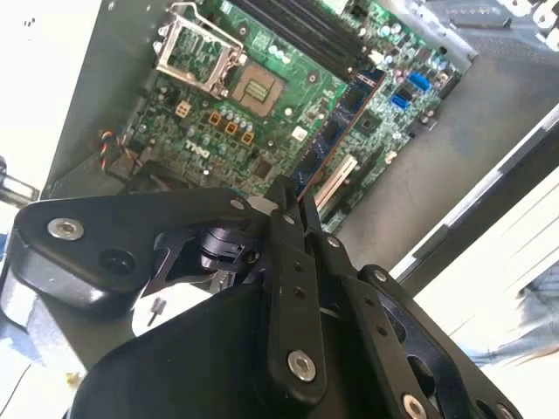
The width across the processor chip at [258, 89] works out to 3.9 cm.
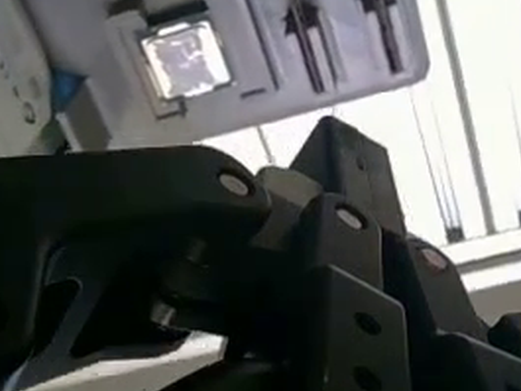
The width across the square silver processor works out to 3.5 cm.
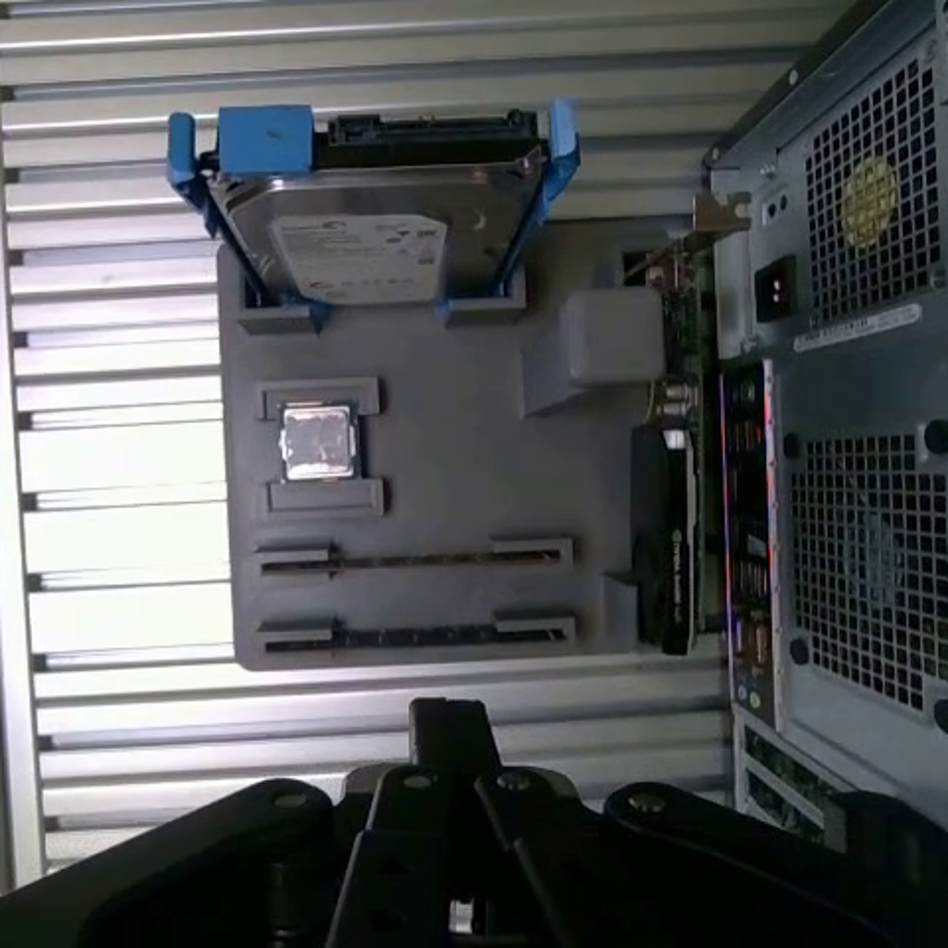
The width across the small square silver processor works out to 3.4 cm.
